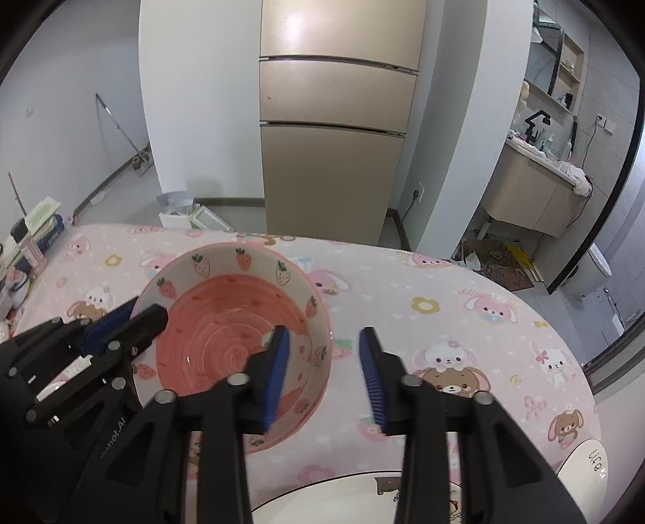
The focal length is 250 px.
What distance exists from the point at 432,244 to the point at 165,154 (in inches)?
69.68

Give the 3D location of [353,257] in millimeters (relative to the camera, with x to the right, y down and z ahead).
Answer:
(39, -15, 300)

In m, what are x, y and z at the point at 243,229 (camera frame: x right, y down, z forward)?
(-0.475, -0.242, 1.447)

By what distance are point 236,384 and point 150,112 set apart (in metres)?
1.769

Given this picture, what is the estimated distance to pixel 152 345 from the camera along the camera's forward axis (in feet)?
0.405

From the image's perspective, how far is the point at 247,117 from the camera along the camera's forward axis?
1.161 m

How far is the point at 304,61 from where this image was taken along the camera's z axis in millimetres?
576

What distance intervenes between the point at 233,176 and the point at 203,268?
151.8cm

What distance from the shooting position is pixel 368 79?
614 millimetres

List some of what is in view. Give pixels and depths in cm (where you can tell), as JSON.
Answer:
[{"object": "white plate", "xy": [347, 496]}, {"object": "gold fridge", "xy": [335, 121], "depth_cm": 73.7}]

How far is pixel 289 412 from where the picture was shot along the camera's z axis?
0.377ft

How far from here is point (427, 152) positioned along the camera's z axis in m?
1.089

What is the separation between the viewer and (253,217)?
5.039ft

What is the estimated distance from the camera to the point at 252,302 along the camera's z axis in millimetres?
169

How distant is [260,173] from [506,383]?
1558mm

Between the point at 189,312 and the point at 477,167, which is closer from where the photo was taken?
the point at 189,312

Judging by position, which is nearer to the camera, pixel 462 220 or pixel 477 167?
pixel 477 167

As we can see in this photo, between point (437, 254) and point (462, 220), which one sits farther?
point (437, 254)
